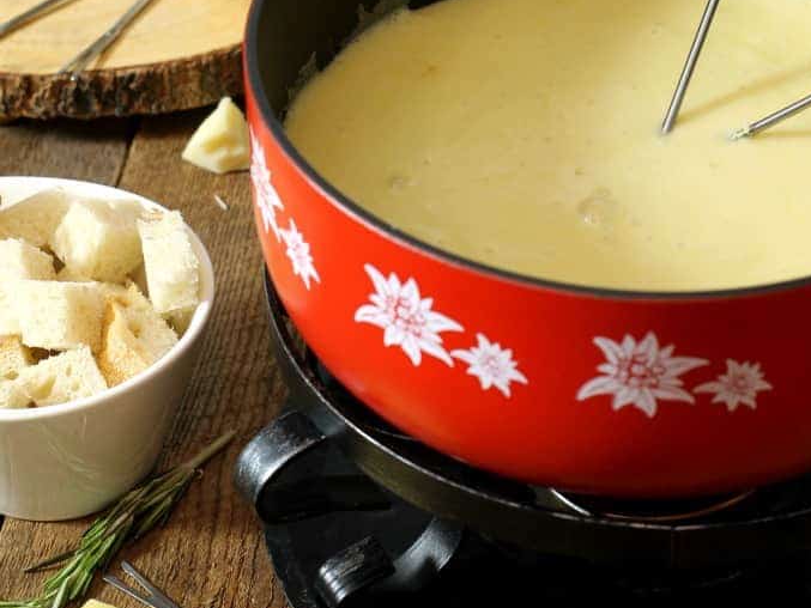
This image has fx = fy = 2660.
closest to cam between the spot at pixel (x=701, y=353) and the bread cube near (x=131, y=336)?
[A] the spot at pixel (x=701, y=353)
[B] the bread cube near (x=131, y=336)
[A]
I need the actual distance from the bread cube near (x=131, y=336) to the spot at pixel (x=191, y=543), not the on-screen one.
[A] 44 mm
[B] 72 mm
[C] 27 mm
[B]
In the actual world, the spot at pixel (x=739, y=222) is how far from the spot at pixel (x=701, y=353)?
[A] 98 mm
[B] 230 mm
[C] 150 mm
[A]
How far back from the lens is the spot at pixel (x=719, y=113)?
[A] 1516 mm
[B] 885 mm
[B]
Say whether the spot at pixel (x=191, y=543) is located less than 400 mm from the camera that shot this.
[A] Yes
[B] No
[B]
